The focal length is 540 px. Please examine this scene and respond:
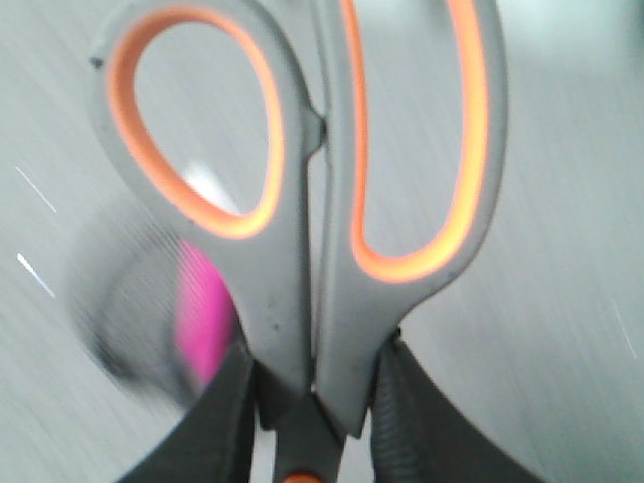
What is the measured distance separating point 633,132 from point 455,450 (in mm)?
379

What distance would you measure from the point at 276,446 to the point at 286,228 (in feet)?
0.168

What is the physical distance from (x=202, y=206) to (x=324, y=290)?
27mm

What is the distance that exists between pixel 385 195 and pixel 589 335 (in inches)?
6.18

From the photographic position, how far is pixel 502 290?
0.337 meters

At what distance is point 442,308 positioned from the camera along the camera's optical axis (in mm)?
337

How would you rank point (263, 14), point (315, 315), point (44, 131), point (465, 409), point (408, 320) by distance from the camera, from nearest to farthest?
point (263, 14)
point (315, 315)
point (465, 409)
point (408, 320)
point (44, 131)

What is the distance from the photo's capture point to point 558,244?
347mm

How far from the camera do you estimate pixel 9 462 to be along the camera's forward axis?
0.324 metres

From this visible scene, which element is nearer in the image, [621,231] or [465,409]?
[465,409]

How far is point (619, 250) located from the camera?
1.111ft

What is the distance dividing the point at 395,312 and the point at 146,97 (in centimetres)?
43.6

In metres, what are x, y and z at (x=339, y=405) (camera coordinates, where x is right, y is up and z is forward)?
(0.003, -0.033, 0.108)

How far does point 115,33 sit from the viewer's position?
0.290 ft

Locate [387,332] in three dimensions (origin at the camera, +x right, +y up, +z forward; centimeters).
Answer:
(1.2, -1.7, 10.1)

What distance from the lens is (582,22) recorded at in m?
0.405

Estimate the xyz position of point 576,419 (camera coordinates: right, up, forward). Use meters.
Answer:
(0.136, -0.095, 0.293)

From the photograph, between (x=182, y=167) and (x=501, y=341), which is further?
(x=182, y=167)

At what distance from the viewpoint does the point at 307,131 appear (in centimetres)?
9.2

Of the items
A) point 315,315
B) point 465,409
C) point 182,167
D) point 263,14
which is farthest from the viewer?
point 182,167

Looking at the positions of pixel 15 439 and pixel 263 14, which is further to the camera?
pixel 15 439

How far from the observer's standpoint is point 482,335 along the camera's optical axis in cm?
32.4

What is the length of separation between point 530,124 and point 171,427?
1.047ft
